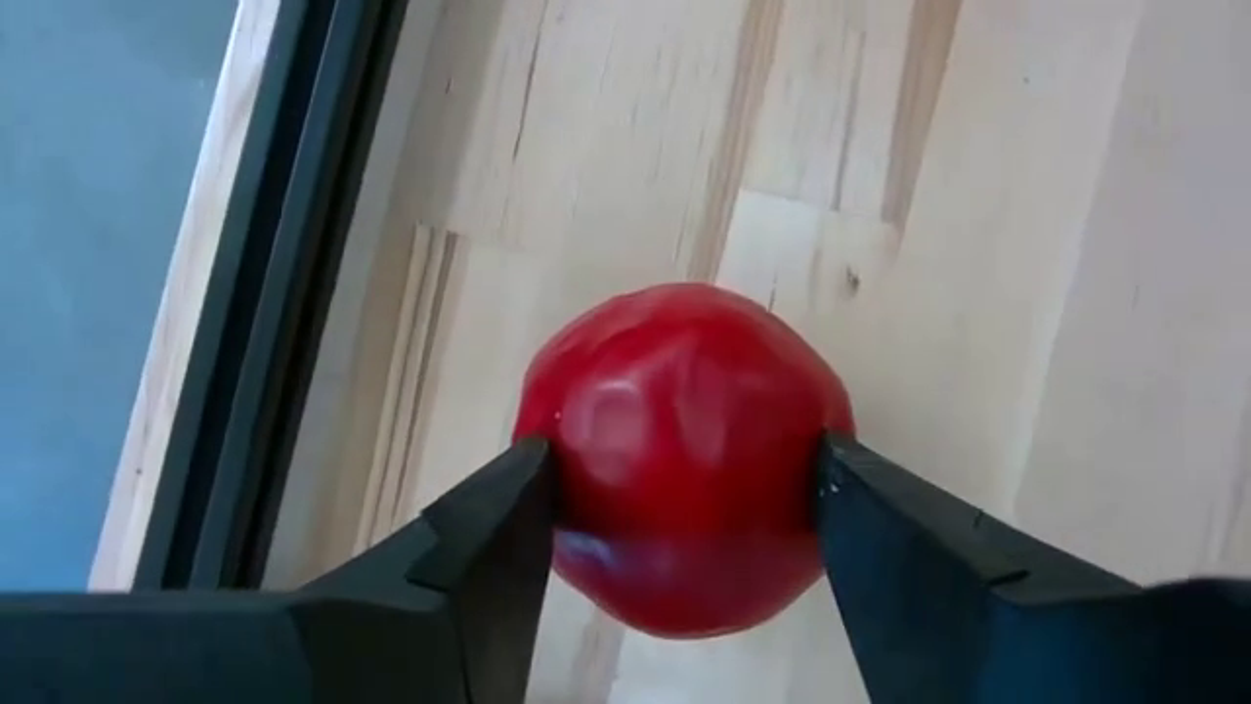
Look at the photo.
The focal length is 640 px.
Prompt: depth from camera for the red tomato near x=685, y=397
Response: 3.9 inches.

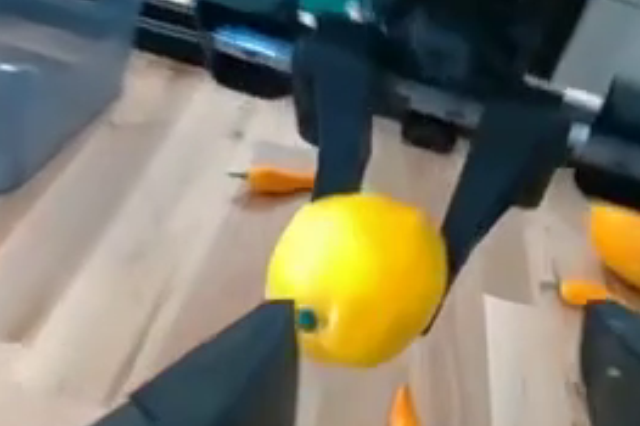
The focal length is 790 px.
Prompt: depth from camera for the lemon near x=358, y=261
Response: 8.2 inches.

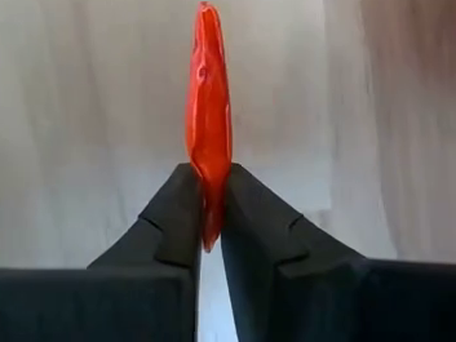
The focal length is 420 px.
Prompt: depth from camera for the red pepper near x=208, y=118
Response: 4.0 inches.

